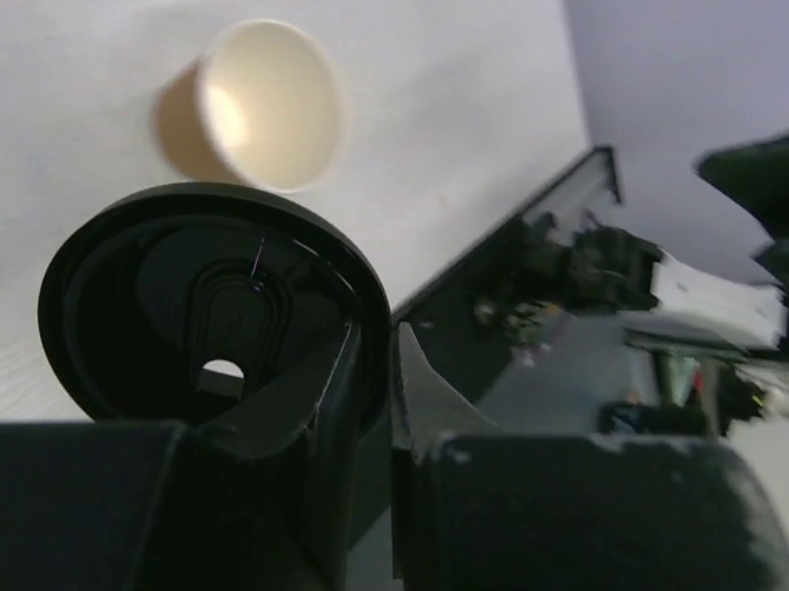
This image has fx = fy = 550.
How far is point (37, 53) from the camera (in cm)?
27.6
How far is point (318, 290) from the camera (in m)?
0.148
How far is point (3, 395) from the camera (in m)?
0.269
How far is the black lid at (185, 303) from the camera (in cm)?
14.2
